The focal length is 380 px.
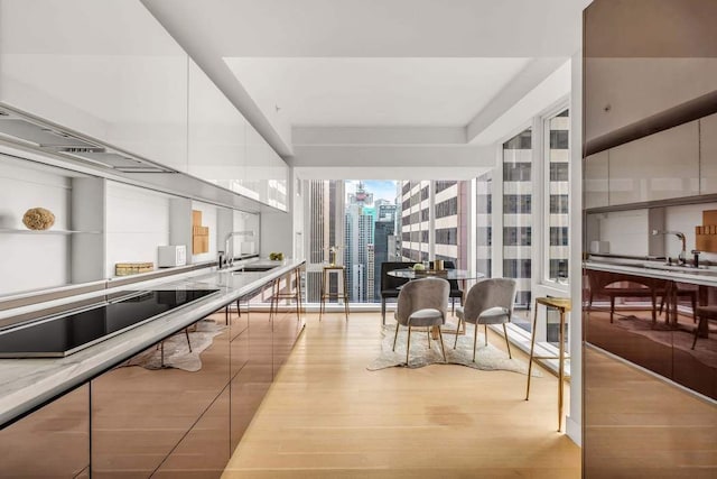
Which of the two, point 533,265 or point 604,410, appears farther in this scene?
point 533,265

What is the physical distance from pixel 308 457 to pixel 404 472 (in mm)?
559

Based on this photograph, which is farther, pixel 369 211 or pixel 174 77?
pixel 369 211

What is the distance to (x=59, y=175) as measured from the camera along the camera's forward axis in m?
2.08

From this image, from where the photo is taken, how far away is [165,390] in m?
1.35

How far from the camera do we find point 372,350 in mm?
4266

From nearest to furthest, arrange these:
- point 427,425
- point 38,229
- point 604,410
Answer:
1. point 604,410
2. point 38,229
3. point 427,425

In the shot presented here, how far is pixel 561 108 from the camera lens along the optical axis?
3.84 m

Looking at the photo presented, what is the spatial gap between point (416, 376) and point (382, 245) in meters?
3.41

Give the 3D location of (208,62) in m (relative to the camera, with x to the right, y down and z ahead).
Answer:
(-1.01, -1.20, 2.58)

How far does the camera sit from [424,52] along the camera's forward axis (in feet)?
7.92

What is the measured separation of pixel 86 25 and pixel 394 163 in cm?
444

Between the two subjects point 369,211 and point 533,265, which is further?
point 369,211

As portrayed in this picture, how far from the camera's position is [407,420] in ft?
8.69

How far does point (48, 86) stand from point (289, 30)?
1.33 metres

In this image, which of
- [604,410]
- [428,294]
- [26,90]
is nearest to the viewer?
[26,90]

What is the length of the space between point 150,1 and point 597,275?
7.82ft

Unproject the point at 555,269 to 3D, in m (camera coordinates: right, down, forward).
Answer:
(2.13, 0.33, 4.12)

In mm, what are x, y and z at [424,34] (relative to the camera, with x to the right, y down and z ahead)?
(378, -1182, 2195)

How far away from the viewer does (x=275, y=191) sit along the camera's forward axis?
4.57 m

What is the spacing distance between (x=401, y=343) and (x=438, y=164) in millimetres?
2610

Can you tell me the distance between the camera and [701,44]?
40.8 inches

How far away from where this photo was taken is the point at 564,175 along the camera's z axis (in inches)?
154
